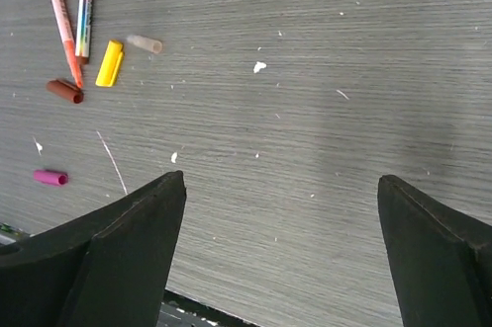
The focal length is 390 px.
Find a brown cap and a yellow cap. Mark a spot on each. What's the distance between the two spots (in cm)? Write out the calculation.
Brown cap: at (60, 87), depth: about 36.6 cm
Yellow cap: at (114, 54), depth: about 33.1 cm
Difference in the image plane: about 7.1 cm
Depth difference = 36.6 - 33.1 = 3.5 cm
Distance = sqrt(difference in the image plane^2 + depth difference^2) = sqrt(7.1^2 + 3.5^2) = 7.9 cm
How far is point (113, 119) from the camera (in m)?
0.347
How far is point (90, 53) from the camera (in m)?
0.357
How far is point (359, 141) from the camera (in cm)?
24.4
